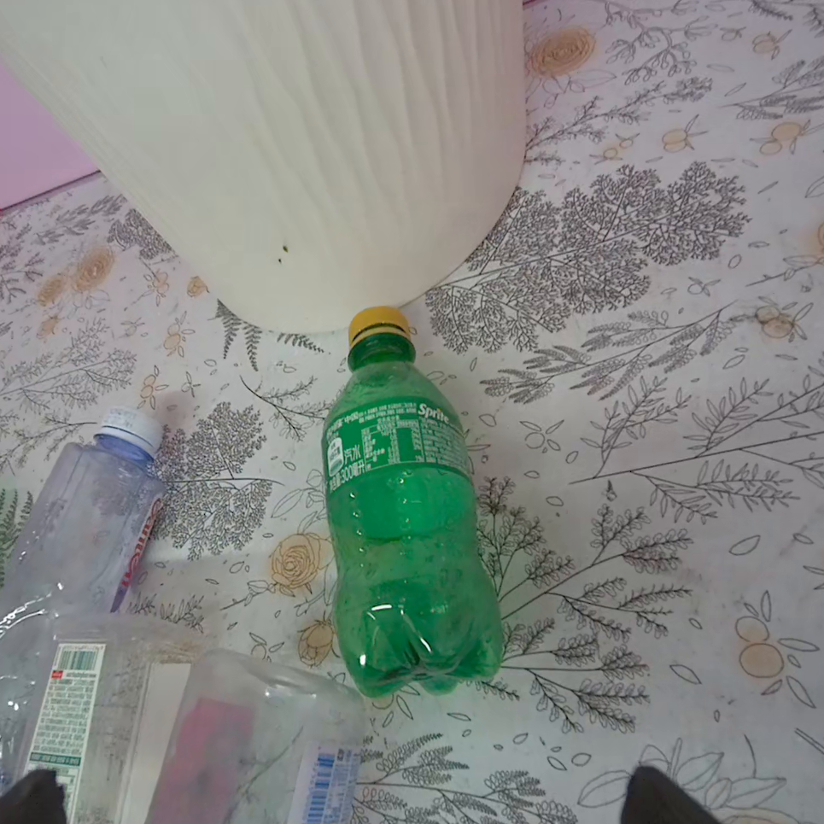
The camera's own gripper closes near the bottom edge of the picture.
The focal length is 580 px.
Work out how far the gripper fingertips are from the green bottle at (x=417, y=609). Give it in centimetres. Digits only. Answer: 10.4
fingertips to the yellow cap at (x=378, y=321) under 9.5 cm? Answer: No
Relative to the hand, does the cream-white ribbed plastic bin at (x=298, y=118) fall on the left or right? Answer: left
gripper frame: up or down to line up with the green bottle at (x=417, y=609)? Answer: down
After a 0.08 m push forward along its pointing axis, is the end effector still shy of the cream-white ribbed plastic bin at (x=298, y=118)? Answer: Yes
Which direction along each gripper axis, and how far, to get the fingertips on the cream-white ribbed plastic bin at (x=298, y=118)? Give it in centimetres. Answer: left by 1.4, up by 10.4 and forward by 19.2
